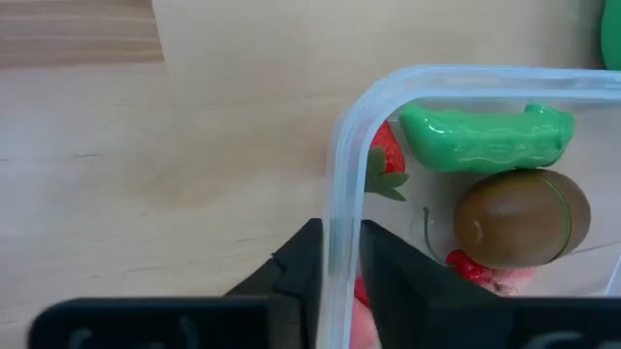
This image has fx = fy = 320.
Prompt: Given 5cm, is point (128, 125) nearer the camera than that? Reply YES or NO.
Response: NO

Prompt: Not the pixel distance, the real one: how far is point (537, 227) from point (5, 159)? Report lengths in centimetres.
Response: 22.7cm

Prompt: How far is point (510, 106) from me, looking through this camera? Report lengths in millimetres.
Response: 161mm

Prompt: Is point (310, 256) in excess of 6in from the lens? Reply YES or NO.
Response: NO

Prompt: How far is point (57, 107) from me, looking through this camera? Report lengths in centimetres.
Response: 12.1cm

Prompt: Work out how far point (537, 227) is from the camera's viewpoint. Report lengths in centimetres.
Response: 14.3cm

